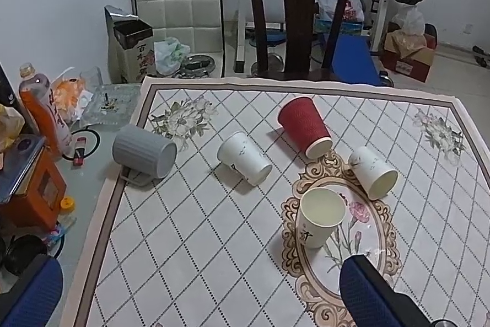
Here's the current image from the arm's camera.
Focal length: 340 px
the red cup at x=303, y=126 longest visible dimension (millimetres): 128
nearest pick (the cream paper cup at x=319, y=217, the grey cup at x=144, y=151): cream paper cup
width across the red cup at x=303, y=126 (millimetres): 80
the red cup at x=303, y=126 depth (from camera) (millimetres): 645
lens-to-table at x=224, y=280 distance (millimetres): 510
